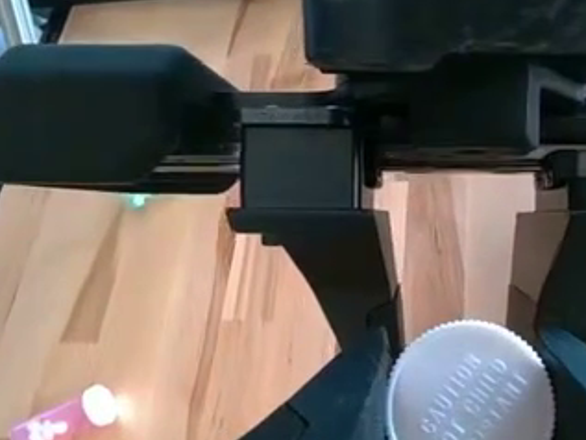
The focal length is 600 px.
**Question:** In terms of distance to the camera, which is greater: the spot at (496, 137) or the spot at (309, 348)?
**Answer:** The spot at (309, 348)

**Question:** Would you say the spot at (111, 339) sits under 200 millimetres away from the camera? Reply YES or NO.
**Answer:** NO

**Question:** The spot at (283, 71) — depth? [millimeters]
**Answer:** 542 millimetres

